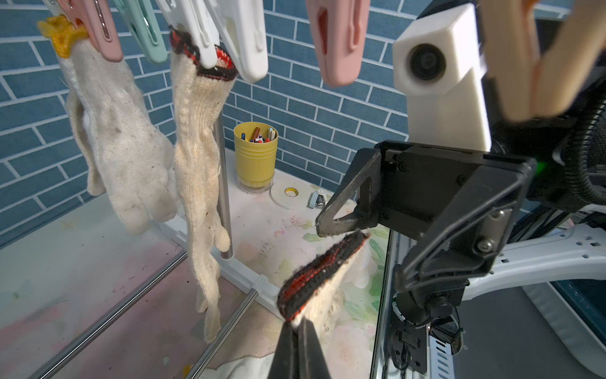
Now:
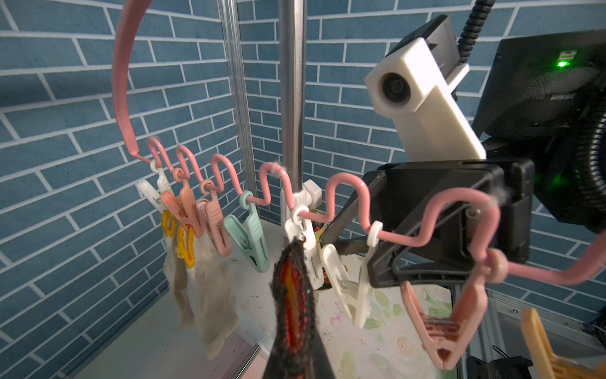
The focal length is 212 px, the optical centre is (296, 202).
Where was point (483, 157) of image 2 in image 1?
moved
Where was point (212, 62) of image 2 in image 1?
out of view
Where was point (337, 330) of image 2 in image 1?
[279, 241]
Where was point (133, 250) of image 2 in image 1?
[39, 139]
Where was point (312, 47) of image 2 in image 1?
out of view
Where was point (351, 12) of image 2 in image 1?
out of view
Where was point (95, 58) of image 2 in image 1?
out of view
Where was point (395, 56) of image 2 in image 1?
moved
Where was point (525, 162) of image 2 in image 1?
moved
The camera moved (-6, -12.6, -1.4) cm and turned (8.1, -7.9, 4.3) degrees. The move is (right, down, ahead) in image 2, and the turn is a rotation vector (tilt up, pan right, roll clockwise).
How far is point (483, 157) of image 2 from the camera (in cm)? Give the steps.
In image 1: it moved, so can't triangulate
Depth by eye ~ 13.1 cm
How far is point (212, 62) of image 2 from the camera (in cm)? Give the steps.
In image 1: out of view, so can't triangulate
Depth by eye ~ 57.4 cm
